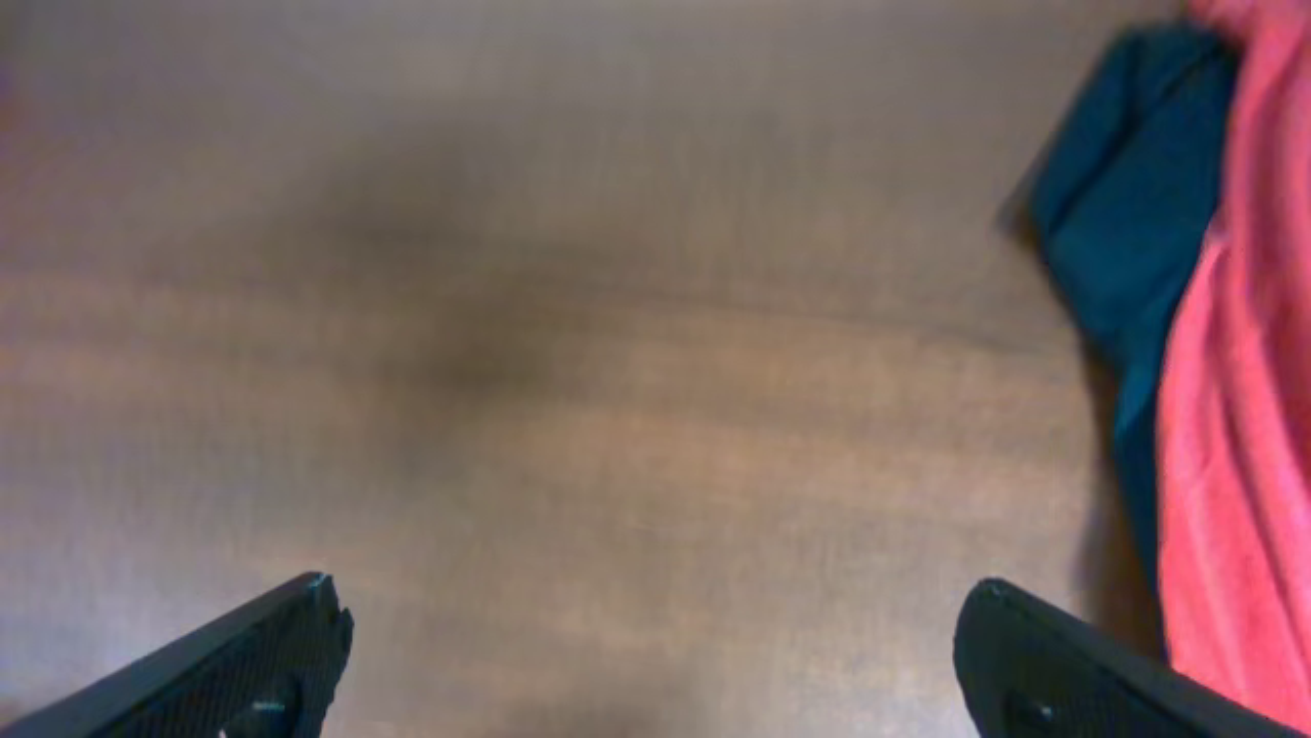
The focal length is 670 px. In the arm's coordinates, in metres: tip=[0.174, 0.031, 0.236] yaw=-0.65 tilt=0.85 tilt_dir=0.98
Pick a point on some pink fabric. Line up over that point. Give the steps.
Pink fabric: at (1236, 380)
Going straight down, the gripper lands at: (684, 649)
Offset right in the picture ≈ 0.270 m
Offset up in the picture ≈ 0.120 m
Picture right, in the arm's axes = (cos(yaw), sin(yaw)) = (cos(-0.65), sin(-0.65)) = (0.796, -0.605)
Picture up, in the arm's axes = (-sin(yaw), cos(yaw)) = (0.605, 0.796)
Move = offset right × picture right + offset up × picture up = 0.270 × (0.796, -0.605) + 0.120 × (0.605, 0.796) = (0.288, -0.068) m
Goal = tip + move = (0.174, 0.031) + (0.288, -0.068) = (0.462, -0.037) m
Distance to move = √(0.288² + (-0.068)²) = 0.296 m
Lined up to begin with (within 0.02 m)? 0.296 ≥ 0.02, so no
